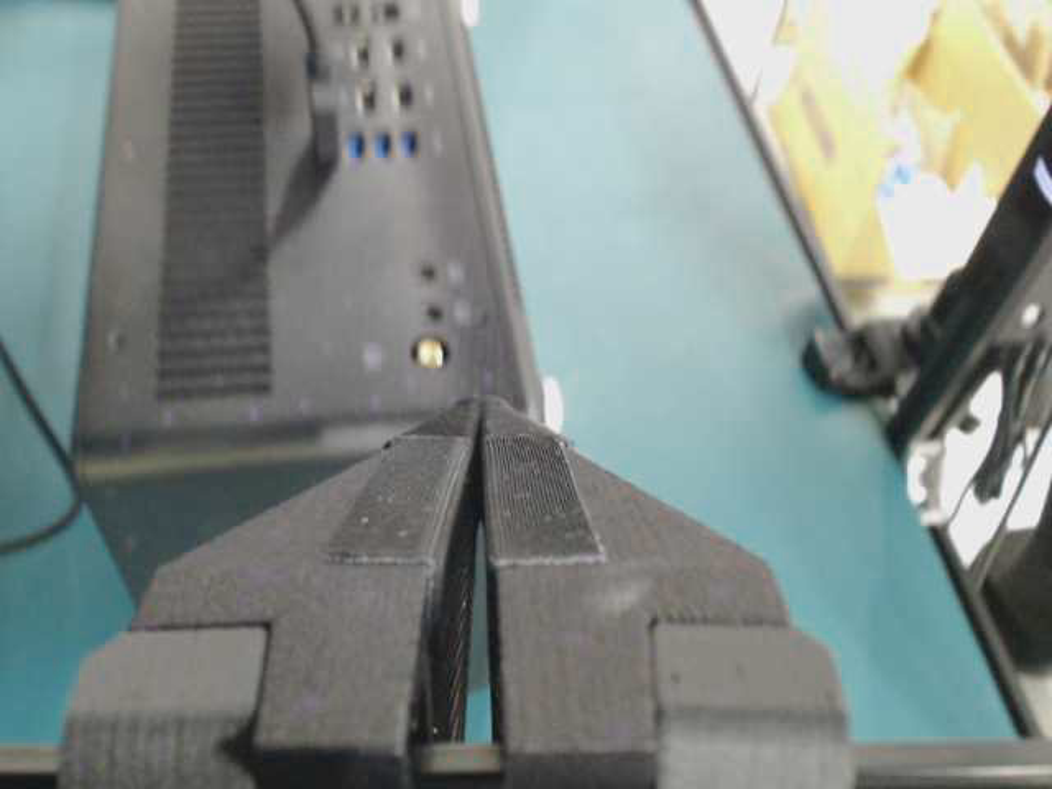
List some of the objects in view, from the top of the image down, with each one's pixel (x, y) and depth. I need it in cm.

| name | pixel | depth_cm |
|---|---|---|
| cardboard box | [964, 66] | 154.3 |
| cardboard box | [834, 143] | 148.4 |
| black desktop computer | [301, 255] | 29.7 |

